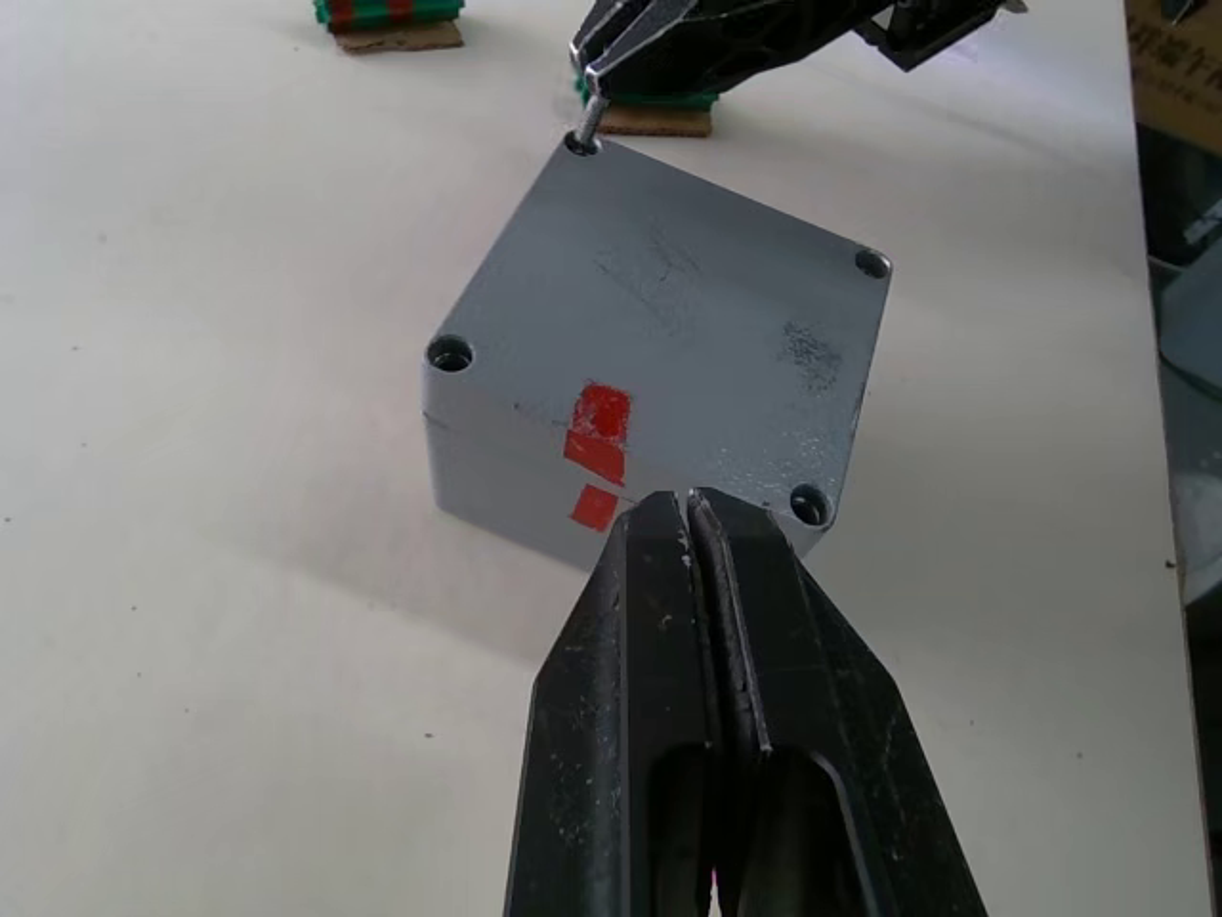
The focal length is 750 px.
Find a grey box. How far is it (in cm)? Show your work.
Pixel: (659, 329)
Endpoints: (460, 298), (849, 458)
Size in the image = sqrt((849 - 460)^2 + (458 - 298)^2) = 421 px
Physical size ≈ 7.6 cm
Distance from the camera = focal length * physical size / size in the image = 750 * 7.6 / 421 = 13.5 cm
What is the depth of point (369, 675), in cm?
15.3
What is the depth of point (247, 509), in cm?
16.4
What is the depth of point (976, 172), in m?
0.274
